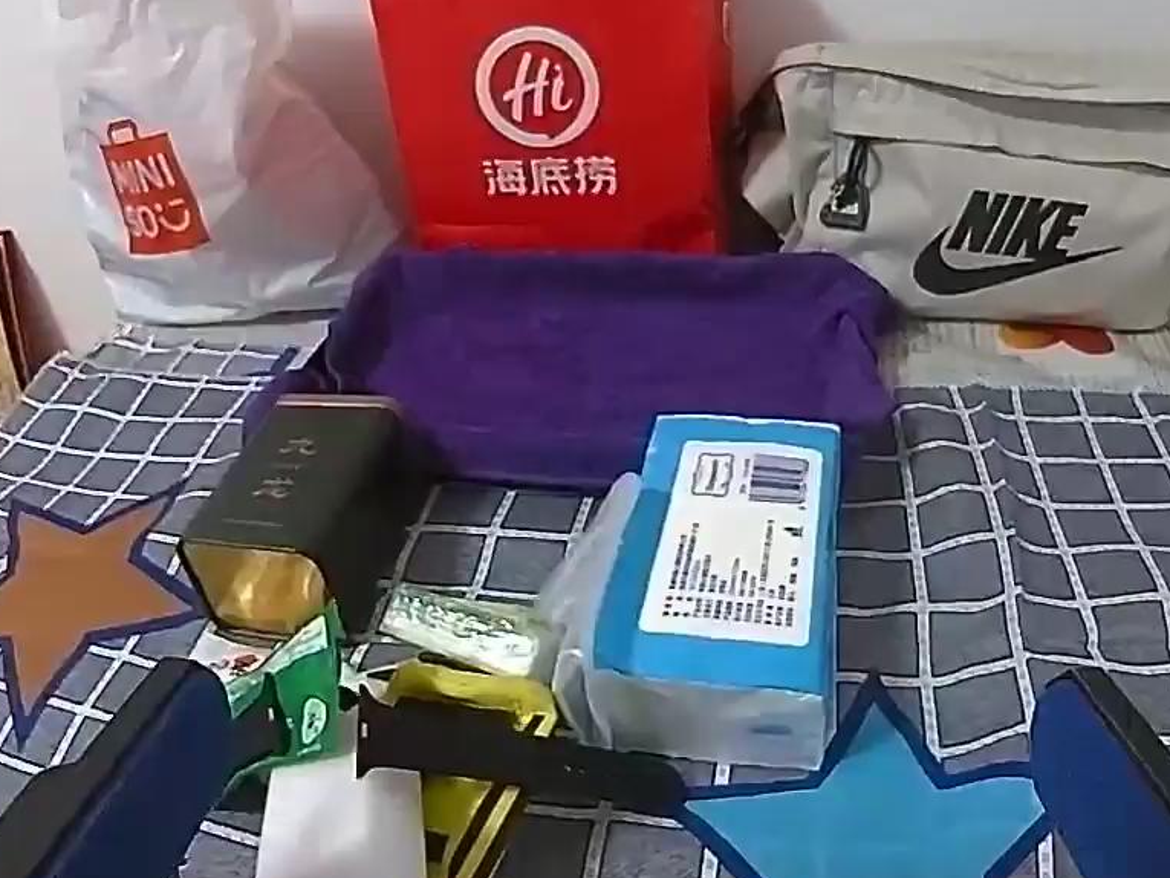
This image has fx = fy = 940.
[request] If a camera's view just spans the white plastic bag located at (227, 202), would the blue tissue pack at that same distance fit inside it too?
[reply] Yes.
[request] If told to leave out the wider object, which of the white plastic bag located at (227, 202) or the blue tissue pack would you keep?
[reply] The blue tissue pack.
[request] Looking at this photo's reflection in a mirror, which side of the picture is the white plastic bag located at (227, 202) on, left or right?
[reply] Right.
